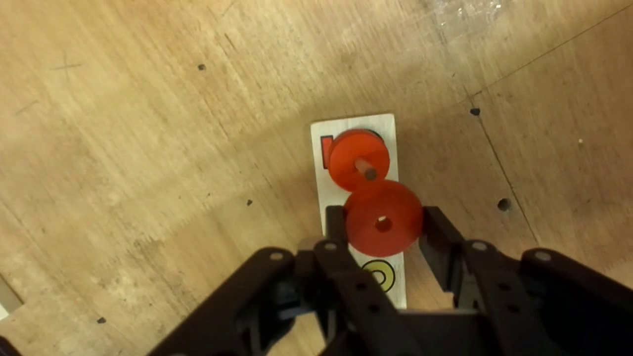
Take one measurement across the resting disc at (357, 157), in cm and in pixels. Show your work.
Physical span ≈ 3.8 cm
Edge pixels: (328, 170), (385, 145)
Apparent span = √((385 - 328)² + (170 - 145)²) = 62 px
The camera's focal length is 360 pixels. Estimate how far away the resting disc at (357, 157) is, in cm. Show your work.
Distance = focal length × physical span / apparent span = 360 × 3.8 / 62 = 22.1 cm
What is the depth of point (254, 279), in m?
0.106
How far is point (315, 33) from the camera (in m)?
0.225
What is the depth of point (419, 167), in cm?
24.7
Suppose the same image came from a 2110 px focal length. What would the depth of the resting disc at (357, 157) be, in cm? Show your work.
Distance = focal length × physical span / apparent span = 2110 × 3.8 / 62 = 129.3 cm
